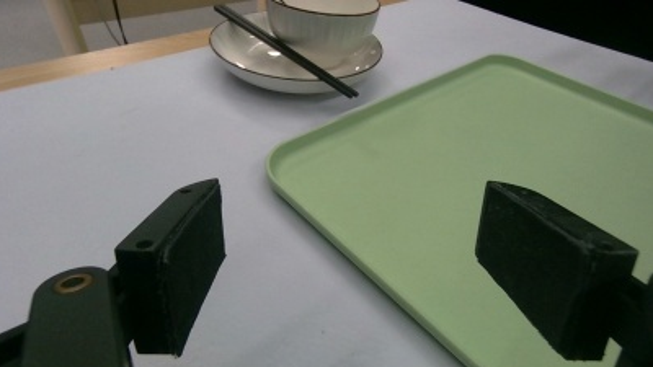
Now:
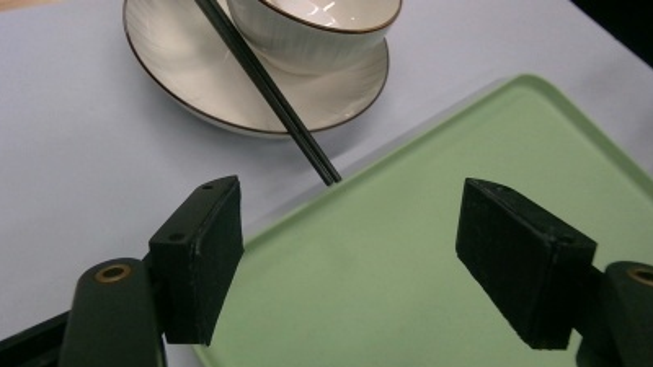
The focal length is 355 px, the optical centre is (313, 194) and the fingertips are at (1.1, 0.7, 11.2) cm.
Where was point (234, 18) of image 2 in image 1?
[276, 34]
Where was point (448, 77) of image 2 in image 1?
[432, 64]
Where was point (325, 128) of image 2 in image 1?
[343, 76]
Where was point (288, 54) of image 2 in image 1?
[313, 44]
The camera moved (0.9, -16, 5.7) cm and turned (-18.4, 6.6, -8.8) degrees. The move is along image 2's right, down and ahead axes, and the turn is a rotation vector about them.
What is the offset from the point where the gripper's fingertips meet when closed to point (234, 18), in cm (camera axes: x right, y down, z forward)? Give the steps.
Same point in image 1: (276, 34)
Lens distortion: small
Corrected for the turn = (276, 34) rotated by (18.4, -6.6, 8.8) degrees = (262, -147)
Parallax in y = -147 − 18 = -165 px
Pixels from centre = -147 − 194 = -341 px
Depth = (focal length × move down − pixels from centre × move ahead) / parallax = (355 × (-16) − (-341) × 5.7) / (-165) = (-5680 − (-1943.7)) / (-165) = -3736.3 / (-165) = 22.6 cm
Right of the camera ≈ -5.1 cm
Down from the camera ≈ -11.3 cm
Offset = (right, down, depth) − fingertips = (-5.1, -11.3, 22.6) − (1.1, 0.7, 11.2) = (-6.2, -12.0, 11.4) cm
Between the fingers? no
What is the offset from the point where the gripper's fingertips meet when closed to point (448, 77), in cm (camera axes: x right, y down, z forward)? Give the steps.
Same point in image 1: (432, 64)
Lens distortion: small
Corrected for the turn = (432, 64) rotated by (18.4, -6.6, 8.8) degrees = (436, -58)
Parallax in y = -58 − 77 = -135 px
Pixels from centre = -58 − 194 = -252 px
Depth = (focal length × move down − pixels from centre × move ahead) / parallax = (355 × (-16) − (-252) × 5.7) / (-135) = (-5680 − (-1436.4)) / (-135) = -4243.6 / (-135) = 31.4 cm
Right of the camera ≈ 12.0 cm
Down from the camera ≈ -10.5 cm
Offset = (right, down, depth) − fingertips = (12.0, -10.5, 31.4) − (1.1, 0.7, 11.2) = (10.9, -11.2, 20.2) cm
Between the fingers? no
